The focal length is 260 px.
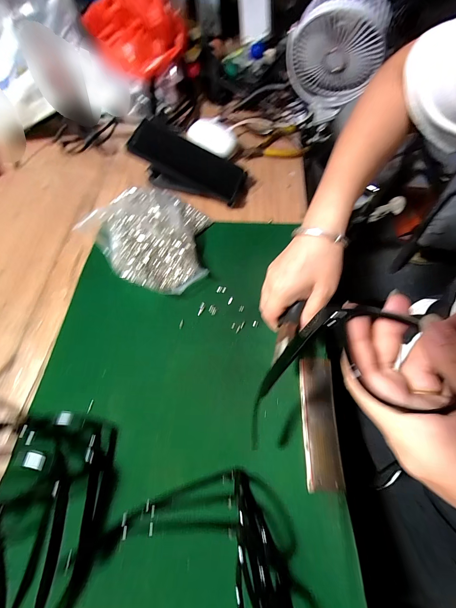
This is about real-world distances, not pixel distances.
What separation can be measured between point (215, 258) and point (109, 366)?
7.25 inches

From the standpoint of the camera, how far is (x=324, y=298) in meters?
0.244

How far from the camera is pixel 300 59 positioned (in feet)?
1.458

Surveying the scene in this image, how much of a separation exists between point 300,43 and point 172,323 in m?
0.513

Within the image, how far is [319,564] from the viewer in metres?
0.218

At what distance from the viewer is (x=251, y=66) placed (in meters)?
0.526

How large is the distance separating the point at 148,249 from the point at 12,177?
323mm

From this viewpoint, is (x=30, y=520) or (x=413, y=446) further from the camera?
(x=30, y=520)

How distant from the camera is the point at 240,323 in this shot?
0.312m

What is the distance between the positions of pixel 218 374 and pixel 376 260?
1.303 metres

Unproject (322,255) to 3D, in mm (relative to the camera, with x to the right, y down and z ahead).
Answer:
(87, -45, 234)

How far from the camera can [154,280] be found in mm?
329

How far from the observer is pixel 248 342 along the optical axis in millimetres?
305

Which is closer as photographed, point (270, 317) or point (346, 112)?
point (270, 317)

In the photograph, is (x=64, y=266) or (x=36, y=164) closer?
(x=64, y=266)

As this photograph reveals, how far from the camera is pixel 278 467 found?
9.85 inches

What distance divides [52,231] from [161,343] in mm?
249

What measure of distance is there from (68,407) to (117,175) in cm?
36.3

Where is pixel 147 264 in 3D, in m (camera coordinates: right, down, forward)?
(-0.104, -0.051, 0.335)

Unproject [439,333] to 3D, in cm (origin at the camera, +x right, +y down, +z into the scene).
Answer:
(10.4, 1.4, 12.6)

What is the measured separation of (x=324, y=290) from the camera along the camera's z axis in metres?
0.242

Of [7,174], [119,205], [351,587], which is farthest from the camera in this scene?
[7,174]

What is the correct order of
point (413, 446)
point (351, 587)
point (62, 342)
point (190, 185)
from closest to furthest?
point (413, 446) → point (351, 587) → point (62, 342) → point (190, 185)
